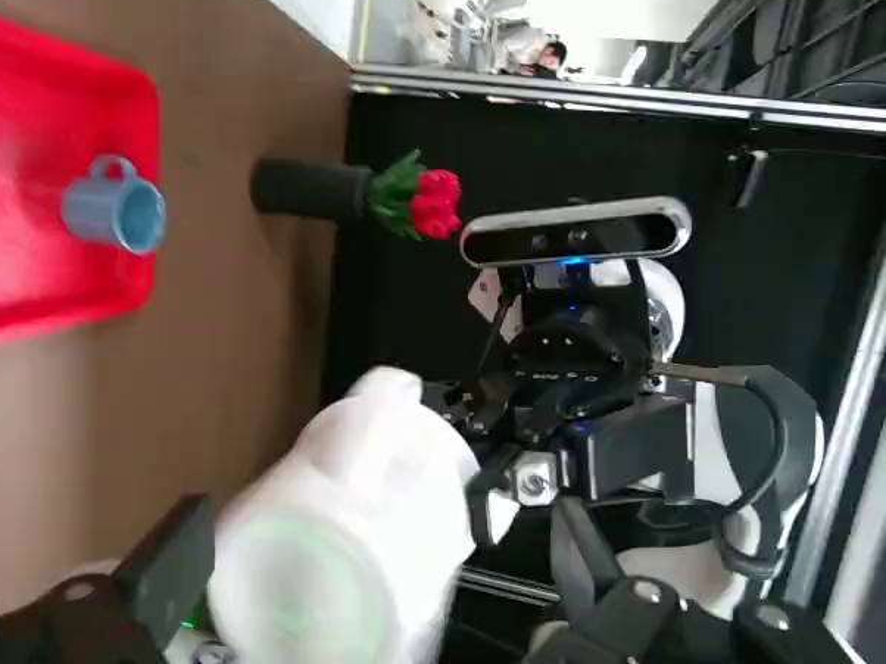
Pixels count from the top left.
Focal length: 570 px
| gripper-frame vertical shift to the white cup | down by 21 mm |
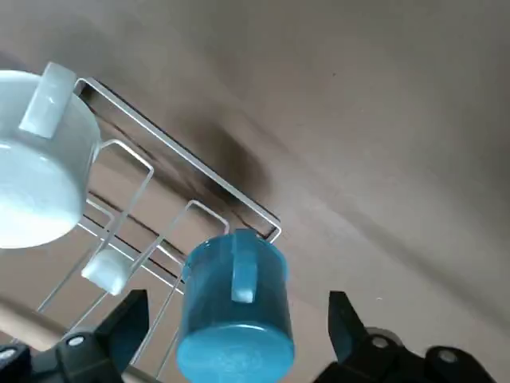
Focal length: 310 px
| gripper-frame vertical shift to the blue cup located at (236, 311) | down by 9 mm |
